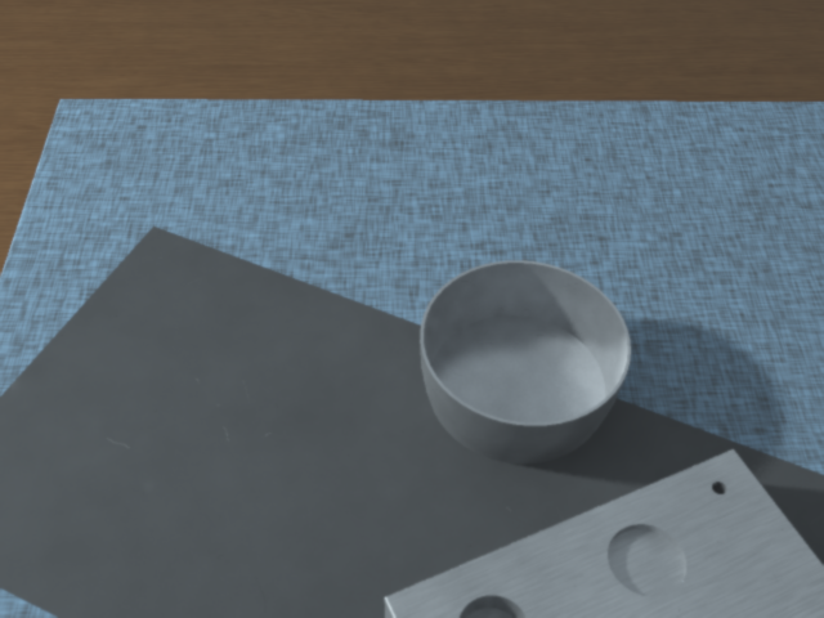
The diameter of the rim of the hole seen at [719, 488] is 0.7 cm.
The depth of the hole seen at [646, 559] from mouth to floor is 0.4 cm.
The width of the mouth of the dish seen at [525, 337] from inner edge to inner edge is 9.7 cm.
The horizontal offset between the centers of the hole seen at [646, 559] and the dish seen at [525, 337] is 11.7 cm.
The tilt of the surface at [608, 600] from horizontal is 0 degrees.
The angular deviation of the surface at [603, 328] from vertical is 6 degrees.
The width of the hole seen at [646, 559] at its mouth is 3.3 cm.
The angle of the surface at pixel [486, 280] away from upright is 3 degrees.
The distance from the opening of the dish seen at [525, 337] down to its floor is 3.7 cm.
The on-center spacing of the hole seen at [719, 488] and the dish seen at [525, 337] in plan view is 11.0 cm.
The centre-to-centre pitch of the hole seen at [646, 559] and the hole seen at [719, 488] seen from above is 5.1 cm.
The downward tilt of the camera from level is 50 degrees.
